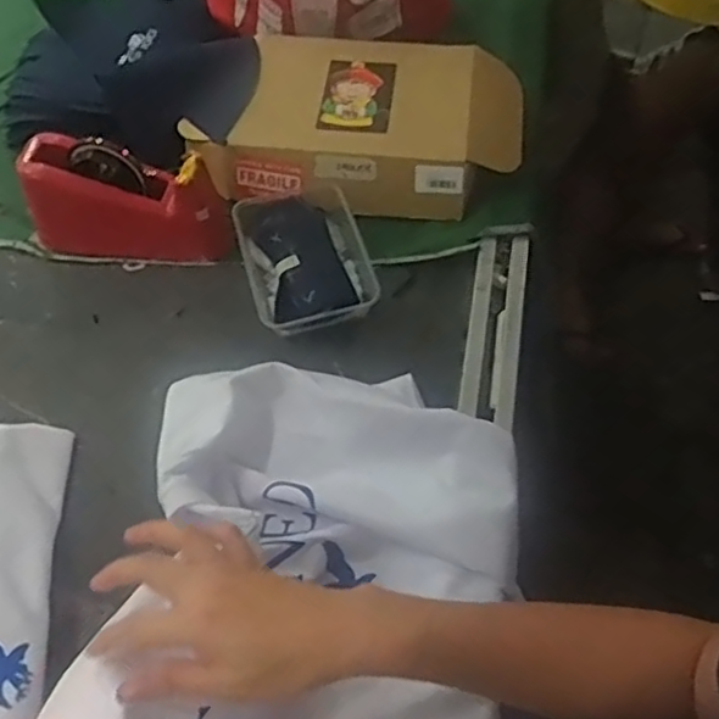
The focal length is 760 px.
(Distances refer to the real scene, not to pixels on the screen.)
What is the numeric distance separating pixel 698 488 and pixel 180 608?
1.394 m

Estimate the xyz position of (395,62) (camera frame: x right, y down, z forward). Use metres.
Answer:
(0.041, -0.340, 0.871)

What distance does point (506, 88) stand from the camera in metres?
0.872

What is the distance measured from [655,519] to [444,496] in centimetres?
114.2

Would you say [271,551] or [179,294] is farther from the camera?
[179,294]

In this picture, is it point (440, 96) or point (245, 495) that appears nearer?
point (245, 495)

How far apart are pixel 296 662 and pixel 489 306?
450 millimetres

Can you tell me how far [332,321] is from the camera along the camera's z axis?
754 mm

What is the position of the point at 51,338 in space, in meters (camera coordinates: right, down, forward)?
(-0.308, -0.021, 0.761)

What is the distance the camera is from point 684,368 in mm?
1580

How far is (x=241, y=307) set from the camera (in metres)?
0.752

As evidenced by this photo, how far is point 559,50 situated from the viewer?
127.3cm

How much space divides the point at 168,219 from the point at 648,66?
85.8 cm

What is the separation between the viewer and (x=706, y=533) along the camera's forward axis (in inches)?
61.71

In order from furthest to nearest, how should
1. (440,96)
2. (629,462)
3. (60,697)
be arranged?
(629,462), (440,96), (60,697)

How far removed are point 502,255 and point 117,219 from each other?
1.311 feet

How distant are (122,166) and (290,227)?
176 mm

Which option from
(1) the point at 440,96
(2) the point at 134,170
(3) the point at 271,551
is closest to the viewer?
(3) the point at 271,551

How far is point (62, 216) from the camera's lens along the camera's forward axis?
2.591ft

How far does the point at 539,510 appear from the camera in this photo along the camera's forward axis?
1.636m

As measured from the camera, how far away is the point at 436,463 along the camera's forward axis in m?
0.642

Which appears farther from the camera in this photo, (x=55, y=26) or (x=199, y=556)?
(x=55, y=26)

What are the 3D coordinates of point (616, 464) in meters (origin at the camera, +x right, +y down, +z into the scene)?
(0.552, 0.227, 1.633)
